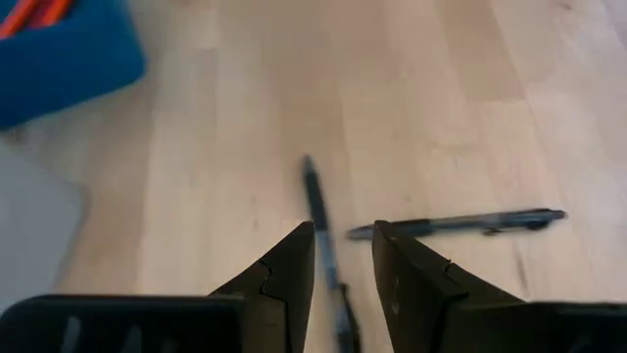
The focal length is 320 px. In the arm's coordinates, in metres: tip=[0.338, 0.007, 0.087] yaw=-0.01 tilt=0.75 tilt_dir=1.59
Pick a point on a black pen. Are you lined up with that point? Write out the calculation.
Black pen: pixel (347, 328)
Spot straight below the gripper: (337, 270)
Offset right in the image ~ 0.005 m
Offset up in the image ~ -0.033 m
Image right, in the arm's axes = (cos(yaw), sin(yaw)) = (cos(-0.01), sin(-0.01)) = (1.000, -0.010)
Image up, in the arm's axes = (-sin(yaw), cos(yaw)) = (0.010, 1.000)
Move = offset right * image right + offset up * image up = 0.005 * (1.000, -0.010) + (-0.033) * (0.010, 1.000) = (0.005, -0.033) m
Target = tip + move = (0.338, 0.007) + (0.005, -0.033) = (0.343, -0.026) m
Distance to move = sqrt(0.005**2 + (-0.033)**2) = 0.033 m
Lined up (within 0.02 m)? 0.033 >= 0.02, so no
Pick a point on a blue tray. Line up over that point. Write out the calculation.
Blue tray: pixel (71, 60)
Spot straight below the gripper: (337, 270)
Offset right in the image ~ -0.174 m
Offset up in the image ~ 0.128 m
Image right, in the arm's axes = (cos(yaw), sin(yaw)) = (cos(-0.01), sin(-0.01)) = (1.000, -0.010)
Image up, in the arm's axes = (-sin(yaw), cos(yaw)) = (0.010, 1.000)
Move = offset right * image right + offset up * image up = -0.174 * (1.000, -0.010) + 0.128 * (0.010, 1.000) = (-0.173, 0.130) m
Target = tip + move = (0.338, 0.007) + (-0.173, 0.130) = (0.165, 0.137) m
Distance to move = sqrt((-0.173)**2 + 0.130**2) = 0.216 m
Lined up before the move (within 0.02 m)? 0.216 >= 0.02, so no
